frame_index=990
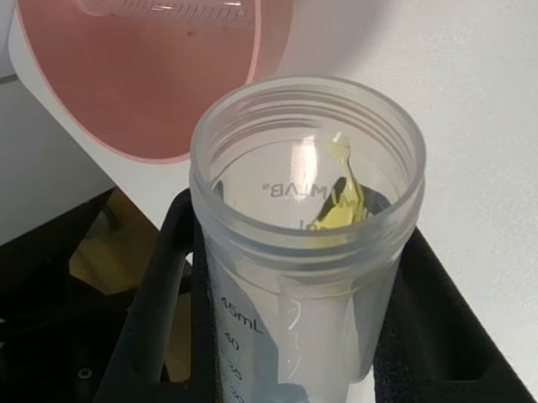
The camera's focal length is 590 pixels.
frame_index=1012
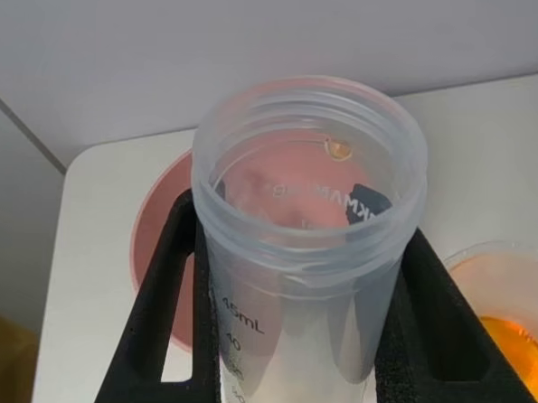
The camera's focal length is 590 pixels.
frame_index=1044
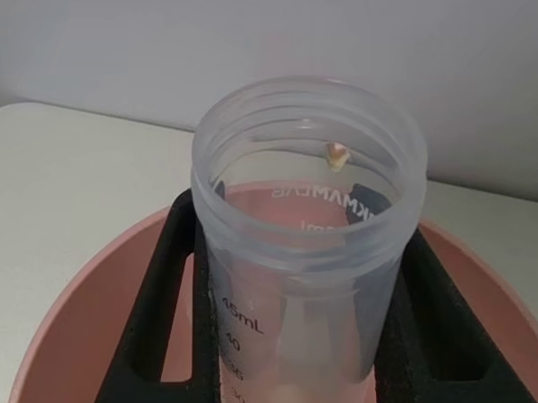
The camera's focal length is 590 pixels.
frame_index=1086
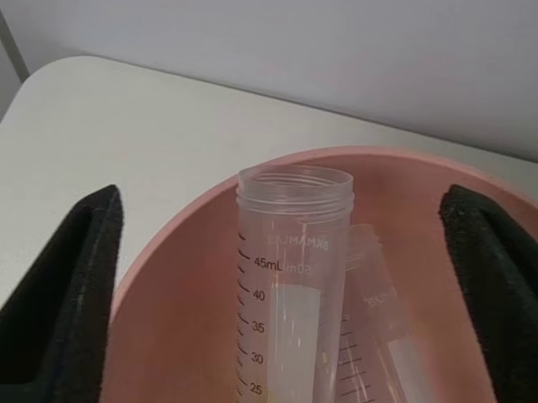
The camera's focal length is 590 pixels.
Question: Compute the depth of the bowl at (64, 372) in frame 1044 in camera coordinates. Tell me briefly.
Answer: About 16.5 centimetres from the camera.

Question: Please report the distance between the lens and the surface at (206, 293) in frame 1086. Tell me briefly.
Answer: 18.6 centimetres, roughly.

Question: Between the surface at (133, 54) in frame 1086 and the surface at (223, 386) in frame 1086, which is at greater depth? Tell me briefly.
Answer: The surface at (133, 54) in frame 1086, I'd say.

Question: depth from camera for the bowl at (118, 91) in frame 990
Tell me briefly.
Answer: 32.0 centimetres or so.

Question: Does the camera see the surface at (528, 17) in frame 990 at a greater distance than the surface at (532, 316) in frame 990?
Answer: nope

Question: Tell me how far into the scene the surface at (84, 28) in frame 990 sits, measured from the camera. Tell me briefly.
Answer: It's about 31.7 centimetres away.

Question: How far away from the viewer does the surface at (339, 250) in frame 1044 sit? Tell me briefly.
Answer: The surface at (339, 250) in frame 1044 sits about 8.8 centimetres away.

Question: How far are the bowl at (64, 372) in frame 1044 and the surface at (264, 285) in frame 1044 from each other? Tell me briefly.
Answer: Somewhere around 10.0 centimetres.

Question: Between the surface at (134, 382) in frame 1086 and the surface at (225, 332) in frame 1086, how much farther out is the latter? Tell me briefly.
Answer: Looks like 4.0 centimetres.

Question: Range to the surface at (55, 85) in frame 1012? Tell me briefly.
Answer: Roughly 41.2 centimetres.

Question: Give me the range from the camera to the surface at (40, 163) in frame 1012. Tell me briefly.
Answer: The surface at (40, 163) in frame 1012 sits about 50.3 centimetres away.

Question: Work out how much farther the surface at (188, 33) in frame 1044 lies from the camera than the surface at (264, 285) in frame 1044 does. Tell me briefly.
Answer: Roughly 13.2 centimetres.

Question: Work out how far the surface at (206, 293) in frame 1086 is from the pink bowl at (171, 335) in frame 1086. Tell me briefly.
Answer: I get 1.8 centimetres.

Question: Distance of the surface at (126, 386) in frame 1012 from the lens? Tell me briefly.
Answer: That's 7.6 centimetres.

